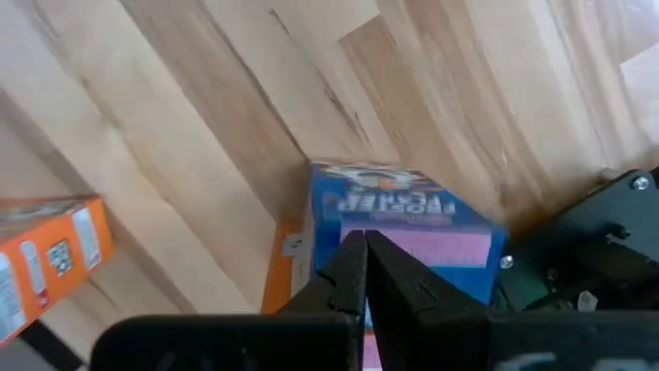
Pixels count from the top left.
How far off is the blue box seen at 422,242 from whoever took this picture (cm)? Roughly is fine. Number only.
11
distance camera point 626,81
In cm, please. Roughly is fine. Number only.
23
Where along the depth axis is point 162,190, counting from the camera (cm)? Roughly is fine. Number only.
22
So how far away from us is point 532,284 in this picture (cm)? Roughly is fine. Number only.
24
